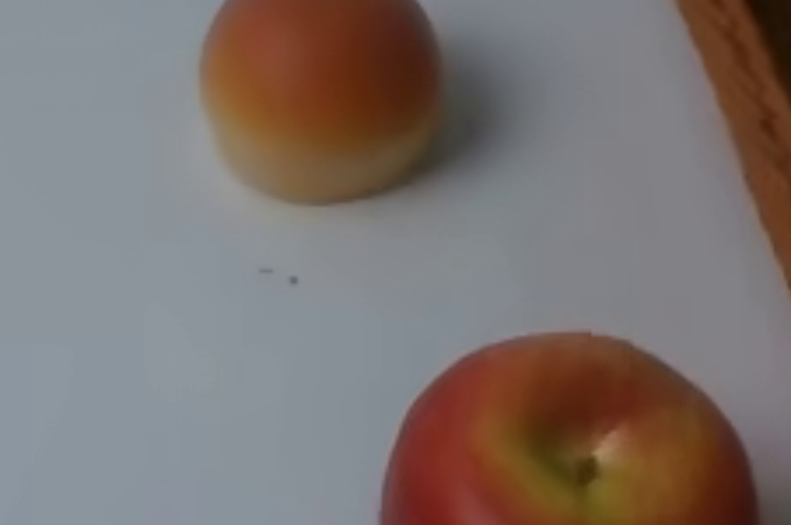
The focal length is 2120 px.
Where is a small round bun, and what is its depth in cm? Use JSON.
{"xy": [320, 68], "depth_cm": 56.6}
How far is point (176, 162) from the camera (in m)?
0.607
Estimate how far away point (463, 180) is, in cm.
59.3
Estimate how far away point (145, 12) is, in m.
0.650
